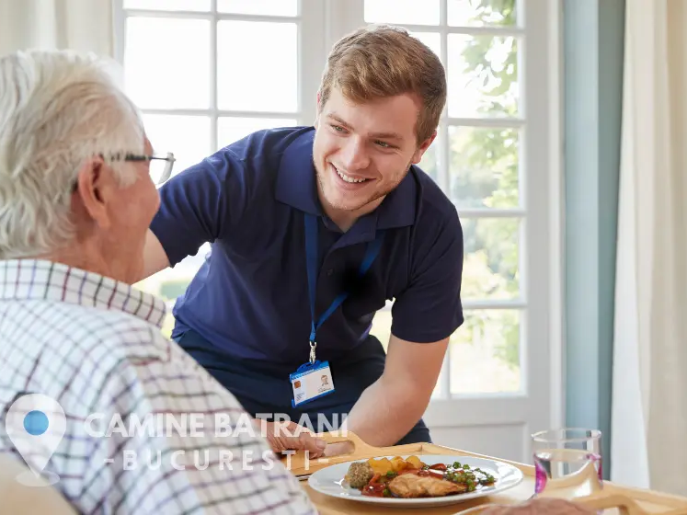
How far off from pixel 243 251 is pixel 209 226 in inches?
4.2

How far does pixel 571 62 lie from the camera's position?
356 centimetres

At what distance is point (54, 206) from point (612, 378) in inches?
110

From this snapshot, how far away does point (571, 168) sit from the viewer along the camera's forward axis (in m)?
3.55

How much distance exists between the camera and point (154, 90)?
3.25 meters

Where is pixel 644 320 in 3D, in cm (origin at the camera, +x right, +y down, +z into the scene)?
(112, 23, 325)

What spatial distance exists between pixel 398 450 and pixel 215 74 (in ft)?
6.61

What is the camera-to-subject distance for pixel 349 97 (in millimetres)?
1923

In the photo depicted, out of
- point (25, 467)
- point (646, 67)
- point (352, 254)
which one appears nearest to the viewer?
point (25, 467)

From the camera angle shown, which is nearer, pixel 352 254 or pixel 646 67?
pixel 352 254

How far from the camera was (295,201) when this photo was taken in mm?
2103

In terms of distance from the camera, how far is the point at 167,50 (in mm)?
3251

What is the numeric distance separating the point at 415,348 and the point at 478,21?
1.89m

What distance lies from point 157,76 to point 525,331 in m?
1.78

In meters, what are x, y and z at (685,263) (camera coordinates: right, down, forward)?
(1.31, 0.02, 3.35)

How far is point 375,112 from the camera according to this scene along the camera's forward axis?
1926 mm

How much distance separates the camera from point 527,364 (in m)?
3.60

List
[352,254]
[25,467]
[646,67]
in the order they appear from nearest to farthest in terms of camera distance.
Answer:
1. [25,467]
2. [352,254]
3. [646,67]

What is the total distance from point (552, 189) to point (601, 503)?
2658mm

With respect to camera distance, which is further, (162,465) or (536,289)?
(536,289)

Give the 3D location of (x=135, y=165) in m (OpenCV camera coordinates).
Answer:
(-0.26, -0.12, 1.09)

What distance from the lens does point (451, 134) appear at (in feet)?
11.6
